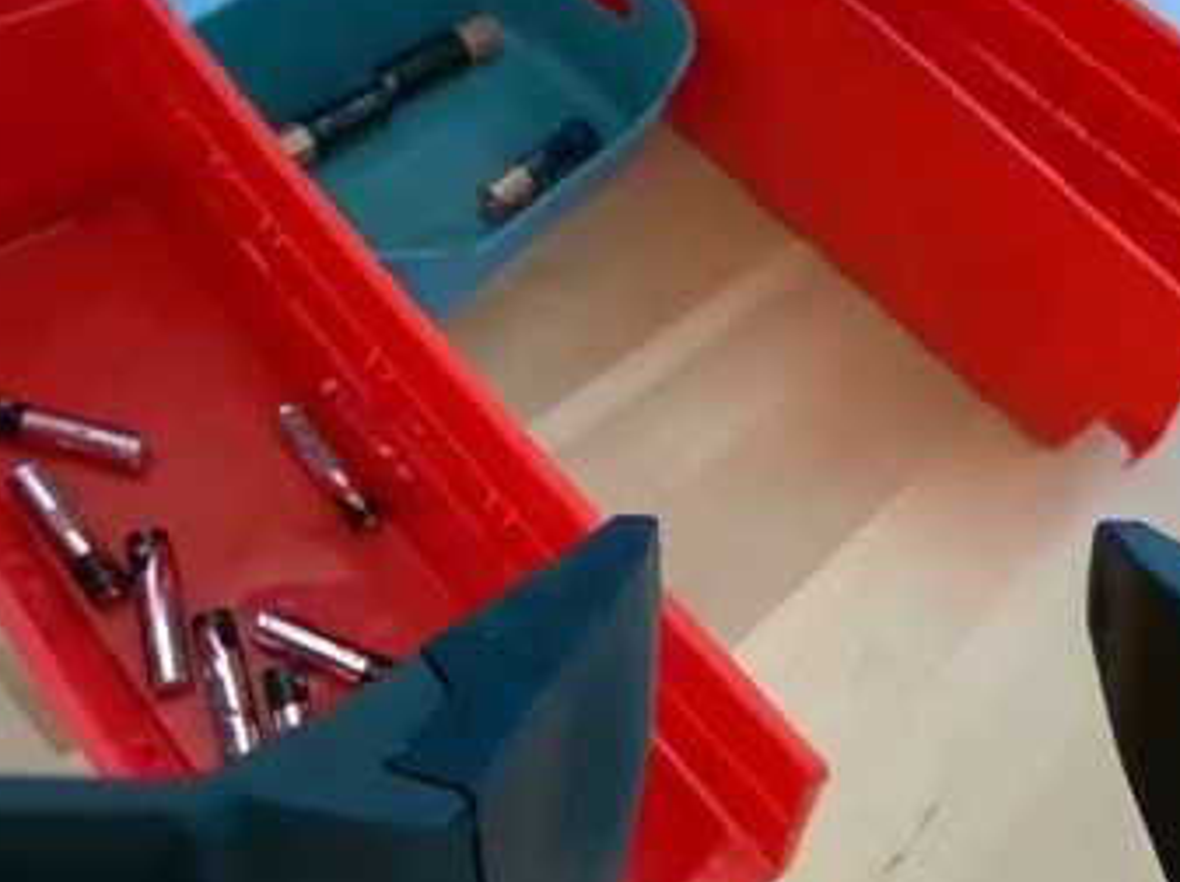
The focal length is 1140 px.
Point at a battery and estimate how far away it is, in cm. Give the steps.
Location: (103, 582)
Edges: (14, 467), (117, 600)
Apparent size = √((117 − 14)² + (600 − 467)²) = 168 px
True size ≈ 4.6 cm
Depth = focal length × true size ÷ apparent size = 1140 × 4.6 ÷ 168 = 31.2 cm
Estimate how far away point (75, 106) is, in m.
0.318
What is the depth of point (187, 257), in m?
0.348
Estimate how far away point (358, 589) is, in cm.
31.6
